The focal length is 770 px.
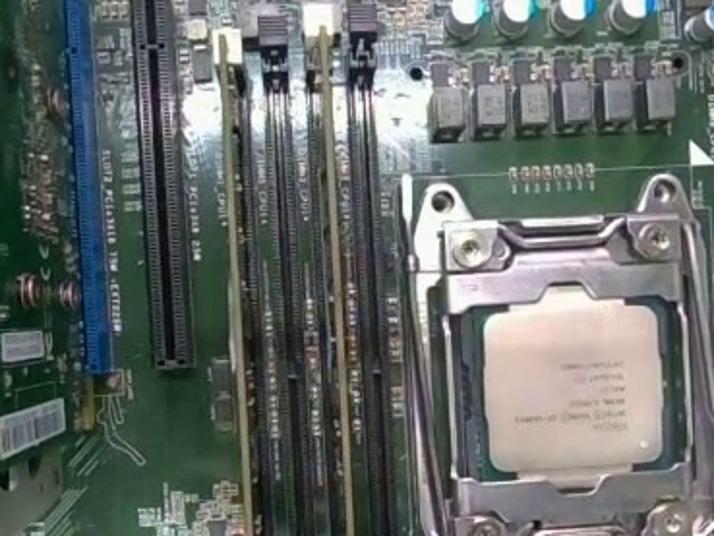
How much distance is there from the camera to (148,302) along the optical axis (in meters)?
0.182

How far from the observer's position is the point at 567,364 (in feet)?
0.607

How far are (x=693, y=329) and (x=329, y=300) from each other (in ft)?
0.298

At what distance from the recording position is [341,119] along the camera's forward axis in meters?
0.192

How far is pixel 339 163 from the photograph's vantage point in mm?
192

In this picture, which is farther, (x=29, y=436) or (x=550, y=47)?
(x=550, y=47)

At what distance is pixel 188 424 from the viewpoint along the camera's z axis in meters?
0.185

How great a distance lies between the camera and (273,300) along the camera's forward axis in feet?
0.613

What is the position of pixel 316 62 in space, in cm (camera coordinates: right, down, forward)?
(-1.0, -4.7, 18.4)

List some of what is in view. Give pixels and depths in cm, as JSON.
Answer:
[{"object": "square silver processor", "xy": [577, 384], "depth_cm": 18.5}]

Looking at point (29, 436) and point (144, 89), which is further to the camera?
point (144, 89)

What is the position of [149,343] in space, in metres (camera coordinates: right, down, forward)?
(-0.050, 0.018, 0.182)

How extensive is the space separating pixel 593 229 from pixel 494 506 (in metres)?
0.072

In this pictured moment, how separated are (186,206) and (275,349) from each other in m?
0.041

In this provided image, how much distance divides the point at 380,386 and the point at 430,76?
0.077m

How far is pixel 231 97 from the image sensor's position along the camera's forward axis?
0.181 m

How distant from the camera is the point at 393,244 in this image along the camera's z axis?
0.191 metres

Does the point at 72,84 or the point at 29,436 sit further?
the point at 72,84
